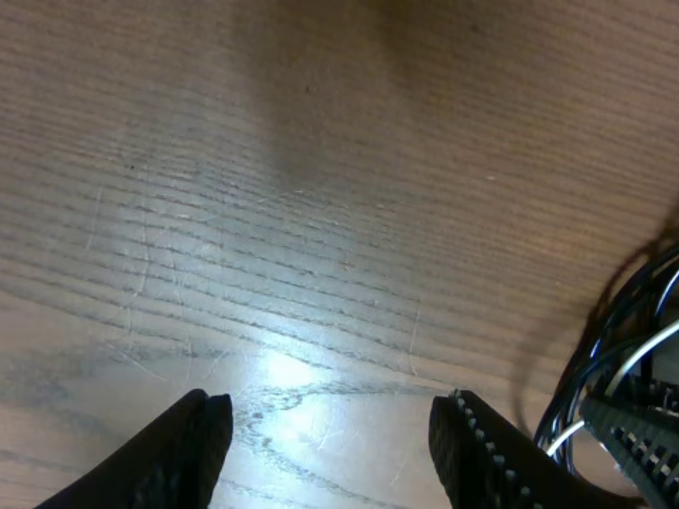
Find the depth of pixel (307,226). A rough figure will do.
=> Estimated at 18 centimetres.
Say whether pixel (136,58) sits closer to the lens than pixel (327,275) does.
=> Yes.
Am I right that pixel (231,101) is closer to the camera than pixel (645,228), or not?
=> Yes.
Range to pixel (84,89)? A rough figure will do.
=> 16 centimetres or so.
